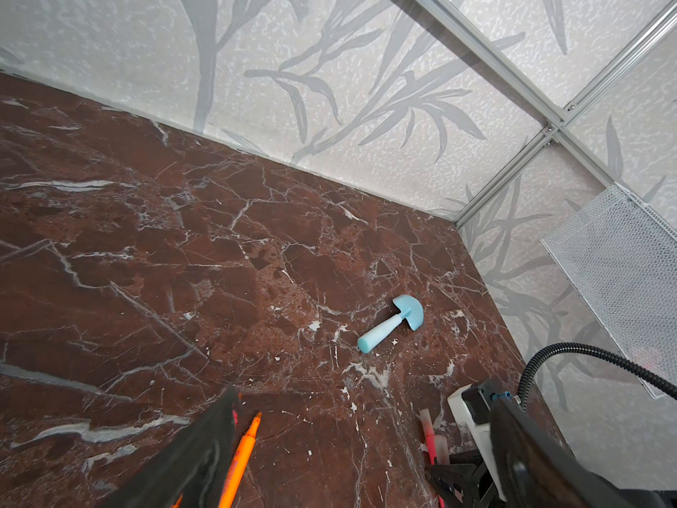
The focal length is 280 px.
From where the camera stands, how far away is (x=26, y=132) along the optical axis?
42.1 centimetres

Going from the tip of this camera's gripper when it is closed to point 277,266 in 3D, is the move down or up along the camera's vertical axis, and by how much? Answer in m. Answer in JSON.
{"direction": "up", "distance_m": 0.032}

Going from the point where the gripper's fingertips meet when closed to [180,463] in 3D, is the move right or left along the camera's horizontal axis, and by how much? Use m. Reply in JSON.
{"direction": "left", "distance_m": 0.045}

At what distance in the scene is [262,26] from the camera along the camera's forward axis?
0.498 meters

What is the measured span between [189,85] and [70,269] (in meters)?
0.365

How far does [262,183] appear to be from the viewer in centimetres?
58.7

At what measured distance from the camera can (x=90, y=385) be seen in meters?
0.301

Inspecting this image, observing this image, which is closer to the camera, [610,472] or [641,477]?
[641,477]

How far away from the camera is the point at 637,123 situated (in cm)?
59.1

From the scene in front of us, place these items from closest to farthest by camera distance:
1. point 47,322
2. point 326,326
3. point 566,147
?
point 47,322, point 326,326, point 566,147

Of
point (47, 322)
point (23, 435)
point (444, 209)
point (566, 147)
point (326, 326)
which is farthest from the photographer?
point (444, 209)

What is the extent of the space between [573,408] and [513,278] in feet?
1.065

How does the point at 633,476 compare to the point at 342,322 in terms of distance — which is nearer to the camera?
the point at 342,322

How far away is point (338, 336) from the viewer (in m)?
0.463

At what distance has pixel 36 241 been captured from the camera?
1.157 feet

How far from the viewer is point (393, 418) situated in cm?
42.5

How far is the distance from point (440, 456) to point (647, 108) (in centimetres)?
81.5

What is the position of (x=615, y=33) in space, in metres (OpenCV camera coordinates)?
(0.634, -0.471, 0.596)

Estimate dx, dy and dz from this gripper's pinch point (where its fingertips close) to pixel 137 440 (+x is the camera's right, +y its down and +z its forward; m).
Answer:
(-0.200, 0.117, 0.198)

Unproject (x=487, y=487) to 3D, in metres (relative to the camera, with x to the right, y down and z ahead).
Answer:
(0.150, 0.220, 0.275)

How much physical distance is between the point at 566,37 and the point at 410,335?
27.54 inches

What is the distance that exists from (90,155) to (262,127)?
0.969 ft

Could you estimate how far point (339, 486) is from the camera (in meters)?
0.344

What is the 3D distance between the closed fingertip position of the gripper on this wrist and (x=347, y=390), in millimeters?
352

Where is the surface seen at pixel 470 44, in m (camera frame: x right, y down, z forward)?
(0.270, -0.397, 0.555)

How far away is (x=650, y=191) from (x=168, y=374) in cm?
92.7

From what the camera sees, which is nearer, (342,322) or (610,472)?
(342,322)
